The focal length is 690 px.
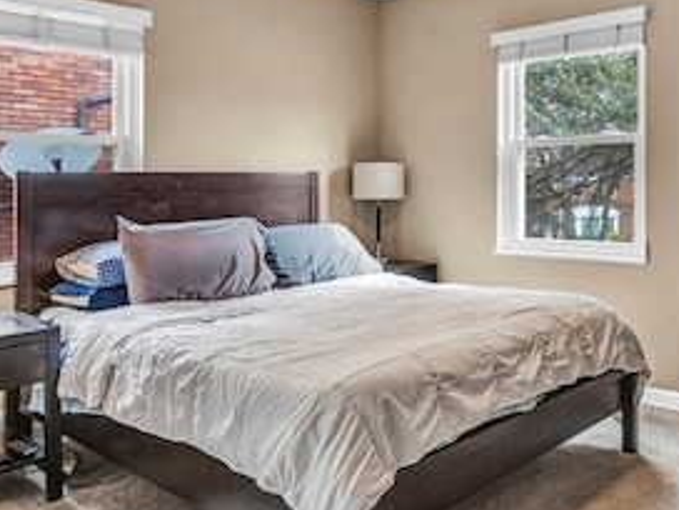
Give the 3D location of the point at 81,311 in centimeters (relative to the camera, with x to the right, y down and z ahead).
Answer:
(-107, 23, 347)

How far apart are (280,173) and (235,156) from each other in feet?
0.97

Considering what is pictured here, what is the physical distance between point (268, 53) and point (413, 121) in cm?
108

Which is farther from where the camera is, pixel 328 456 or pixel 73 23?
pixel 73 23

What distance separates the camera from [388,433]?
2.07 metres

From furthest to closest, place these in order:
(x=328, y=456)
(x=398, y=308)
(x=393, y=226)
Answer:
1. (x=393, y=226)
2. (x=398, y=308)
3. (x=328, y=456)

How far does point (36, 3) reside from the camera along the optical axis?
3783 millimetres

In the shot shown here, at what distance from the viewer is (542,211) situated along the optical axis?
14.0 feet

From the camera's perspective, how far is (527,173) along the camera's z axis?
4348mm

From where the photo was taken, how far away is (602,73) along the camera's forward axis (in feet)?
12.5

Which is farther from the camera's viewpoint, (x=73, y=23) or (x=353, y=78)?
(x=353, y=78)

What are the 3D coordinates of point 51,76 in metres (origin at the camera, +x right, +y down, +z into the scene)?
(-1.42, -0.94, 3.99)

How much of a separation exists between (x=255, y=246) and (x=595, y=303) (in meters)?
1.81

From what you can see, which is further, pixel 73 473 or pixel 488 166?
pixel 488 166

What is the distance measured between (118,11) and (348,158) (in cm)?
174

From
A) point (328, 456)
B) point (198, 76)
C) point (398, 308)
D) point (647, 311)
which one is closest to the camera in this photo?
point (328, 456)

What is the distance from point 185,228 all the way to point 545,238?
2098mm

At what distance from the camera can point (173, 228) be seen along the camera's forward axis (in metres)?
3.70

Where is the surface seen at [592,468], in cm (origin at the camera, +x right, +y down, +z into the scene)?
(109, 92, 290)

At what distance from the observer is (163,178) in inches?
164

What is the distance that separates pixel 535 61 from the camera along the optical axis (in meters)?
4.07

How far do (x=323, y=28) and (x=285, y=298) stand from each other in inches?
87.2

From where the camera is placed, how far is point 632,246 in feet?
12.2
